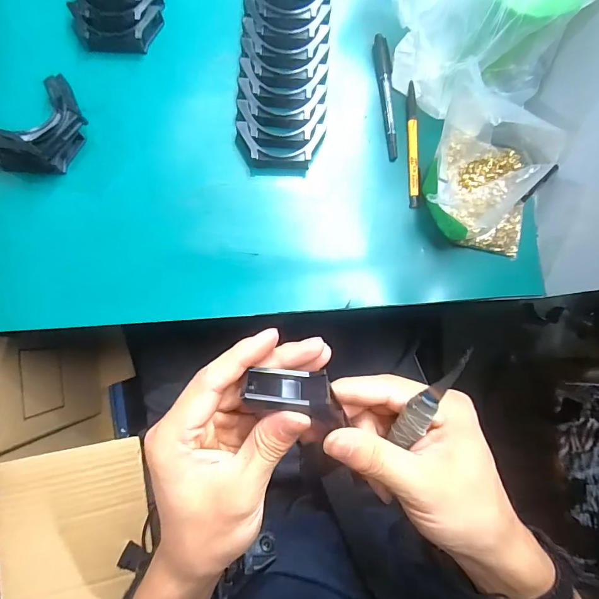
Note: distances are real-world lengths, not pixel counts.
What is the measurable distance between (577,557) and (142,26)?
4.309 ft

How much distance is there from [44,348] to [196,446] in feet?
1.452

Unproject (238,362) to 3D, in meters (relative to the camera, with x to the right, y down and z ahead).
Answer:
(-0.031, 0.032, 0.197)

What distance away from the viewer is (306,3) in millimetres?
414

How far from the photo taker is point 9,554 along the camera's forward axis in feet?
1.399

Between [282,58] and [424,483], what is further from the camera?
[282,58]

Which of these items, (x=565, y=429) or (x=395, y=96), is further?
(x=565, y=429)

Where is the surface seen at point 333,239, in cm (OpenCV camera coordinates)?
(3.6, -6.5, 41.7)

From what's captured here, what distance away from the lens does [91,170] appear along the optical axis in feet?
1.333

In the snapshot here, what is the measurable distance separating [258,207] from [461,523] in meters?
0.324

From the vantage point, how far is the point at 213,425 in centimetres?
21.5

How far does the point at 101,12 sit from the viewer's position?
0.407 meters

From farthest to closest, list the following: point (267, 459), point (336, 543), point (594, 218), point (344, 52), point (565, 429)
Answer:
point (565, 429) → point (344, 52) → point (336, 543) → point (594, 218) → point (267, 459)

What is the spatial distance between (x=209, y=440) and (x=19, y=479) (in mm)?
370

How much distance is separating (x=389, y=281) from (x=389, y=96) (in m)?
0.202

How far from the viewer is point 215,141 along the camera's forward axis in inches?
16.21

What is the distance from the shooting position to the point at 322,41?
0.421m

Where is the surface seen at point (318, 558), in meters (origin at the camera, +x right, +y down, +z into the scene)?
(0.018, 0.252, 0.378)

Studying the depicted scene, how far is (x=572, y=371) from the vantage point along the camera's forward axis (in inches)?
36.61

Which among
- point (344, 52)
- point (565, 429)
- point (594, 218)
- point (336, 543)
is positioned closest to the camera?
point (594, 218)

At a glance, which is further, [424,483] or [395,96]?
[395,96]

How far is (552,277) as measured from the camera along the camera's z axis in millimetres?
402

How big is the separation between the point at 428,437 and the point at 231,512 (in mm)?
113
